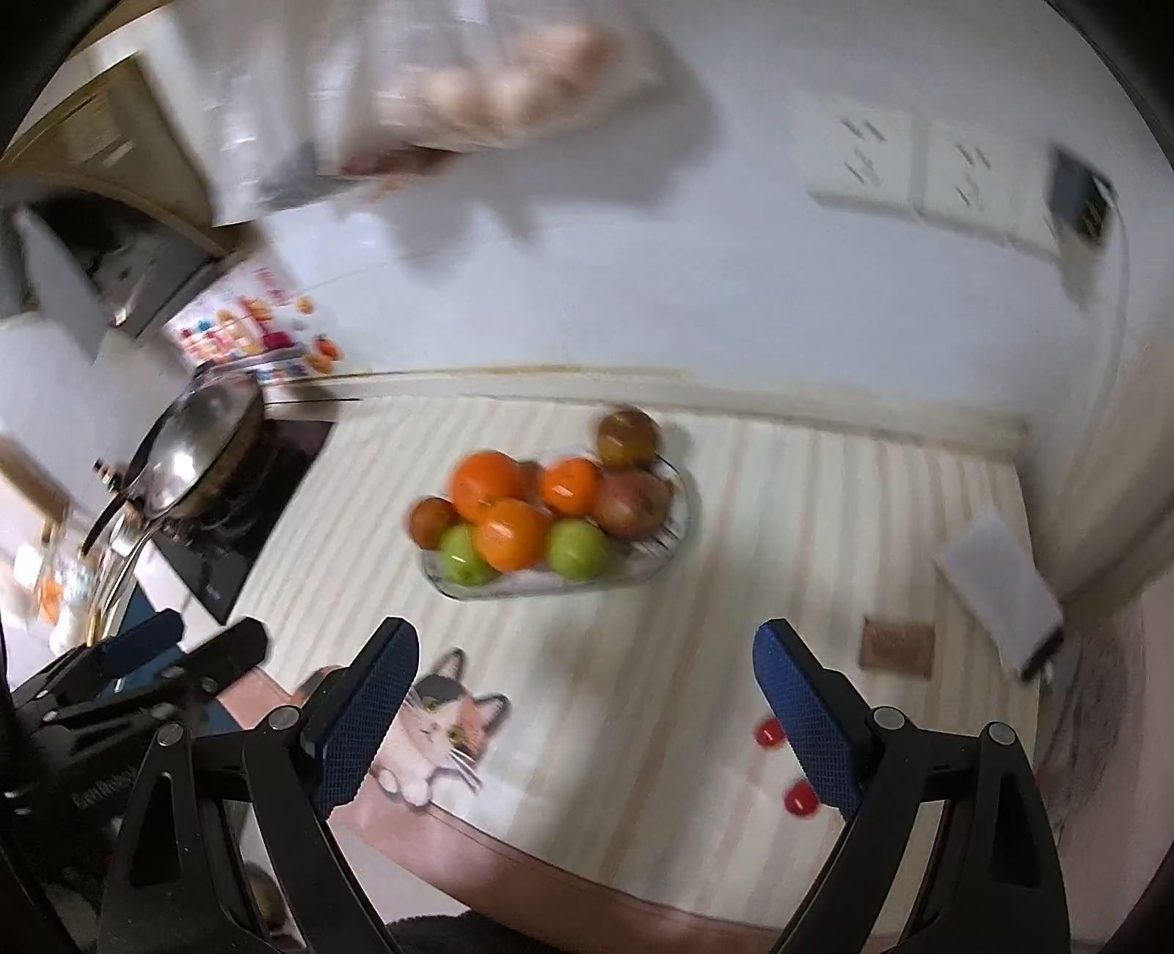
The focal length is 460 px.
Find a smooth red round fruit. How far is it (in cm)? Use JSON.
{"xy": [800, 800], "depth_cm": 25.1}
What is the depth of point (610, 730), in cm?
33.5
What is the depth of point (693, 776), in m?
0.297
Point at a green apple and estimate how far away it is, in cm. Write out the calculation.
Pixel: (577, 551)
Edge pixels: (547, 549), (608, 549)
Size in the image = 608 - 547 = 61 px
True size ≈ 5.1 cm
Distance from the camera = focal length · true size / size in the image = 460 · 5.1 / 61 = 38.5 cm
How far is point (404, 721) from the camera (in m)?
0.380
